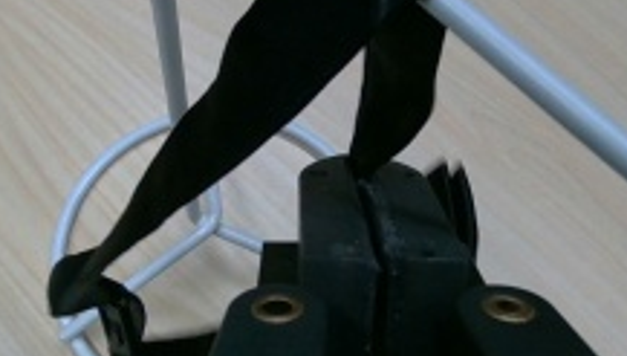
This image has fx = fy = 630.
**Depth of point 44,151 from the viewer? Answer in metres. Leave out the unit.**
0.281

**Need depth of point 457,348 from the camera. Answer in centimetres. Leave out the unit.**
7.2

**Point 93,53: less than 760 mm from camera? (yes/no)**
yes

